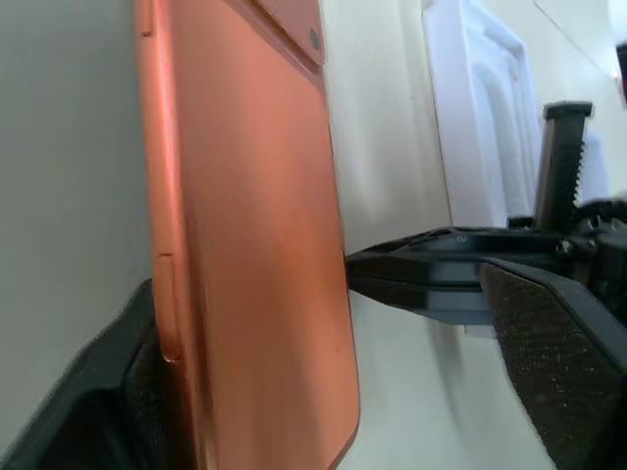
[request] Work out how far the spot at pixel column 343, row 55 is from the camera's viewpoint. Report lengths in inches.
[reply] Roughly 6.9 in
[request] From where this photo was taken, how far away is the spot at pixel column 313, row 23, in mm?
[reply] Roughly 139 mm
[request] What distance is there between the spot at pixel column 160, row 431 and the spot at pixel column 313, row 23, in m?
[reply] Roughly 0.136 m
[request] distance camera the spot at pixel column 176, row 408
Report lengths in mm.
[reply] Roughly 67 mm
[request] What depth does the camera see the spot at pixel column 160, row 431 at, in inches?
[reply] Roughly 2.5 in
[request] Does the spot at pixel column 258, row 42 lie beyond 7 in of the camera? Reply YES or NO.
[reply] NO
